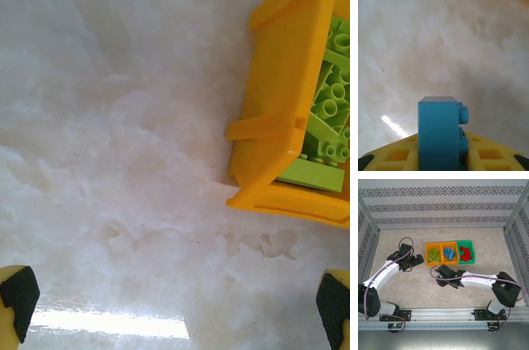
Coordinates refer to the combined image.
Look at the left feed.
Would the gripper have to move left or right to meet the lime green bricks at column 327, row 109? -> right
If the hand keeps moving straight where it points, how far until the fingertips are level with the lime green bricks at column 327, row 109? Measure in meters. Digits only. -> 0.149
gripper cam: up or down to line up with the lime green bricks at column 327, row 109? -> up
